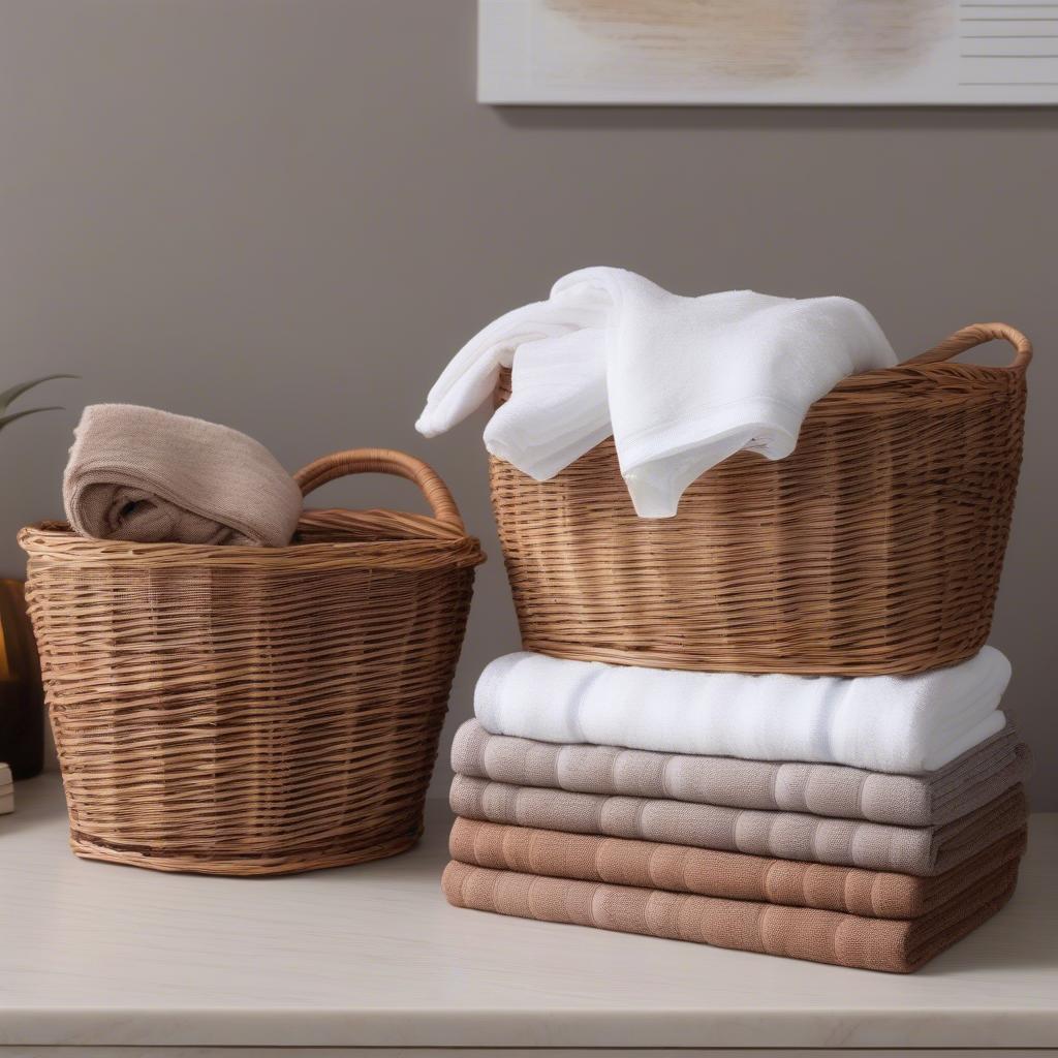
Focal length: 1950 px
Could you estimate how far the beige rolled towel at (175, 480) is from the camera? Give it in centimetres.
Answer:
140.3 centimetres
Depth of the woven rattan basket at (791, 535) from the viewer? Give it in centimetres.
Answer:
126.1 centimetres
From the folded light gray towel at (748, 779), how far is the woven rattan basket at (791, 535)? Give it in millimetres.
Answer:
159 millimetres
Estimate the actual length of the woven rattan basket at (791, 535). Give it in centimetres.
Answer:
33.6 centimetres
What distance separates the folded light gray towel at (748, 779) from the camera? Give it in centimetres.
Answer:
124.1 centimetres
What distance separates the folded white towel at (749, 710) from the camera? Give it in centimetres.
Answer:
124.9 centimetres
